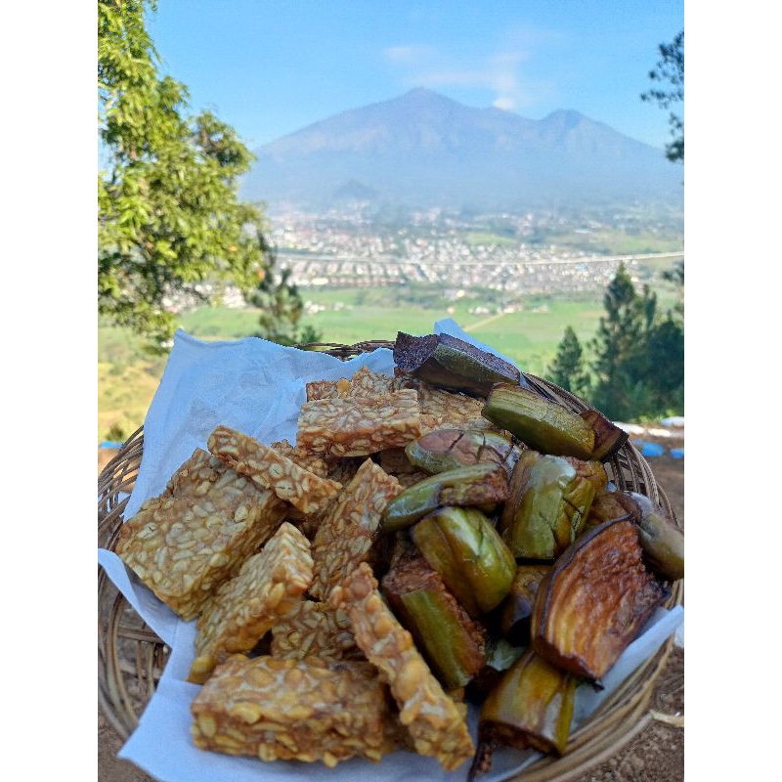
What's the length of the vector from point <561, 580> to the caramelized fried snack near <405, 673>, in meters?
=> It comes to 0.070 m.
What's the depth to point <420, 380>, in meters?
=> It's about 0.568 m away.
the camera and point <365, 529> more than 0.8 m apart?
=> Nope.
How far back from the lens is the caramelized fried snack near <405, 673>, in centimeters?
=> 44.0 cm.
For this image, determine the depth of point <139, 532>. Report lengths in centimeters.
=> Roughly 51.3 cm from the viewpoint.
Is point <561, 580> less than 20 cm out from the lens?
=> Nope.
